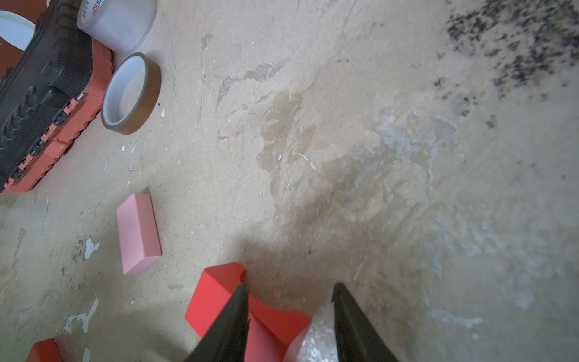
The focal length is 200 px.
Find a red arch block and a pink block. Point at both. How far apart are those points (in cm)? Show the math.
Red arch block: at (276, 327), depth ~ 9.7 cm
Pink block: at (135, 216), depth ~ 18.0 cm
Difference across the image ~ 13.4 cm
Depth difference = 18.0 - 9.7 = 8.3 cm
Distance = sqrt(difference across the image**2 + depth difference**2) = sqrt(13.4**2 + 8.3**2) = 15.8 cm
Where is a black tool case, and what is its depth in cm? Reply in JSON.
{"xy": [49, 78], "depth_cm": 23.5}
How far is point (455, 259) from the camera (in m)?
0.094
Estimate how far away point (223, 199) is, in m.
0.160
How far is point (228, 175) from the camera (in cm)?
16.3
